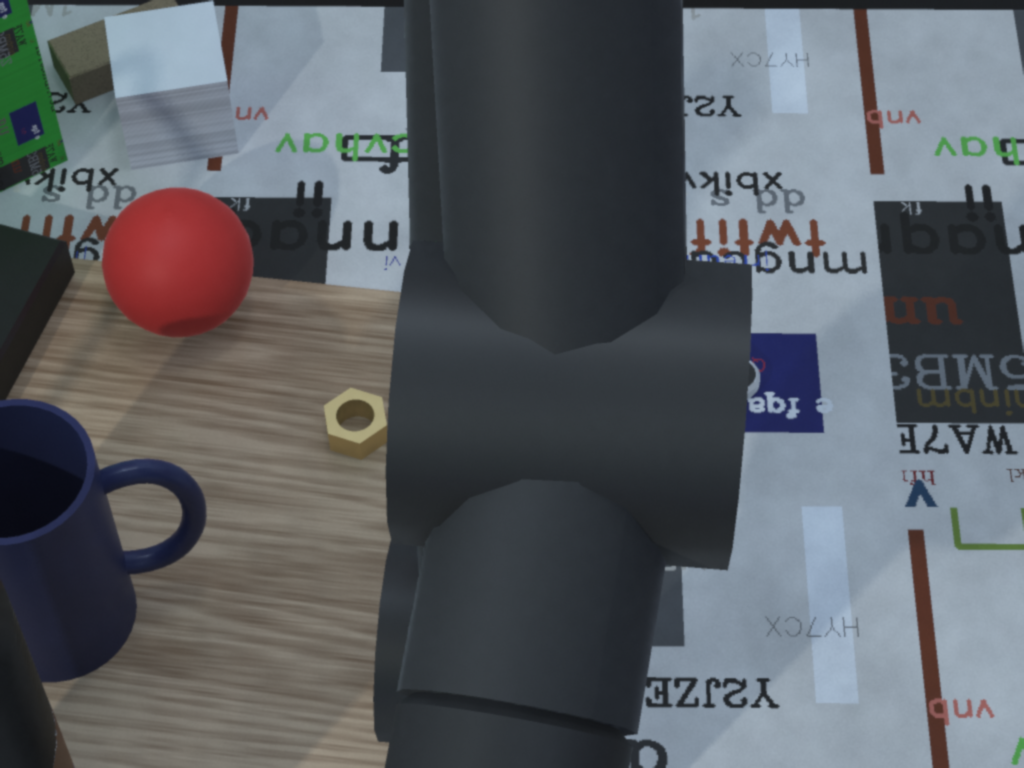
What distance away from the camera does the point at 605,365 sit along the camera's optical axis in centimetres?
46.8

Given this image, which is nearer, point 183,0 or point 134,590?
point 134,590

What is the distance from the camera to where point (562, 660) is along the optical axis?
1.523 ft

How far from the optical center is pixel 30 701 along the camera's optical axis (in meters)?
0.692

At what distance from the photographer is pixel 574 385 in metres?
0.468

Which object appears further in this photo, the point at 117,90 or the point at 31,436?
the point at 117,90

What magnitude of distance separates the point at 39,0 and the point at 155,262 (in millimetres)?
1433

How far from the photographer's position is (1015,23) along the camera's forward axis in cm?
112.2

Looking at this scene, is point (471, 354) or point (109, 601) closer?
point (471, 354)

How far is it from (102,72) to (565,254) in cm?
66.9

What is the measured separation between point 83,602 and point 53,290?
0.191 m

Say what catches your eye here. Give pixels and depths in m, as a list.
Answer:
- ball (177,262): 0.962 m
- block (171,85): 1.031 m

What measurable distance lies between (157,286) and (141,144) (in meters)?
0.118

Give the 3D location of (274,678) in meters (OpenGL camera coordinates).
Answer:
(-0.097, -0.121, -0.916)

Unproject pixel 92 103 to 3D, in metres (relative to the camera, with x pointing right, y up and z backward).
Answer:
(-0.205, 0.137, -1.093)

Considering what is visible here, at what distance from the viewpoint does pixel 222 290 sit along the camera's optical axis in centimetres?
97.5

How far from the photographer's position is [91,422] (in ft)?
3.240

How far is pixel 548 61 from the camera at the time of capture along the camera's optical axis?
44.7cm
